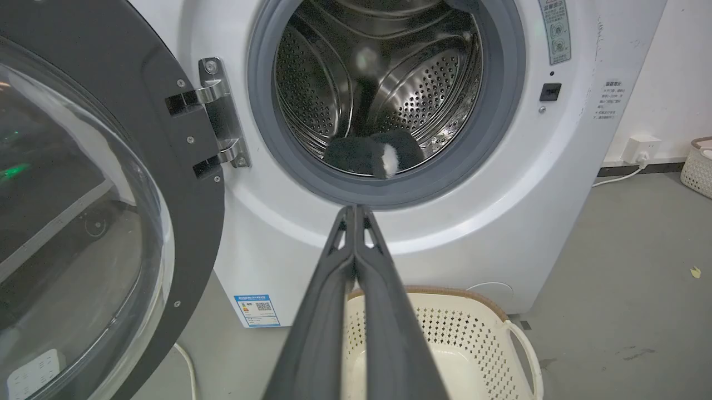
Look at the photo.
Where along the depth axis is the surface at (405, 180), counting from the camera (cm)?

45.4

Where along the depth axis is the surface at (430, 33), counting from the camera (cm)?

61.6

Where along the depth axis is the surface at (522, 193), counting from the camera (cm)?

39.3

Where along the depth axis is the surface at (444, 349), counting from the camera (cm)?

53.0

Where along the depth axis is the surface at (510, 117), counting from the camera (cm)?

34.9

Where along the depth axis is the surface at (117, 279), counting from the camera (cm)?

27.3

